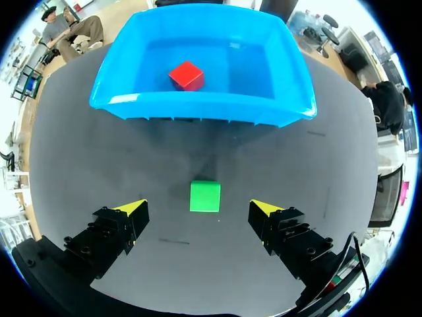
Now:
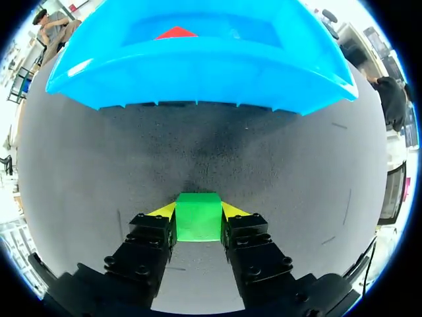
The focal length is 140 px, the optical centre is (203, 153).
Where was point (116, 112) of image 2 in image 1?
[140, 123]
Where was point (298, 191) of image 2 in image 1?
[276, 184]
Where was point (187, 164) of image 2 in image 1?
[194, 162]
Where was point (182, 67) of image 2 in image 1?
[194, 102]
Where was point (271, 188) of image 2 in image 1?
[254, 180]
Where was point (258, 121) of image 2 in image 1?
[244, 132]
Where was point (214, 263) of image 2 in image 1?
[212, 238]
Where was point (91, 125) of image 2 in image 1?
[118, 131]
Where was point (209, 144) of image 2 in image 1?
[209, 148]
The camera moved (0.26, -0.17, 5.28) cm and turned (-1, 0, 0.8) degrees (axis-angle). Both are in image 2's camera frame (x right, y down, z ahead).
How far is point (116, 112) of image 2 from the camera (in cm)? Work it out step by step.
Same point in image 1: (140, 123)
Lens distortion: too large to triangulate
Depth ≈ 11.3 cm
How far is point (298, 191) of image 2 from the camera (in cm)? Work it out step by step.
Same point in image 1: (276, 184)
Lens distortion: too large to triangulate
Depth ≈ 11.0 cm
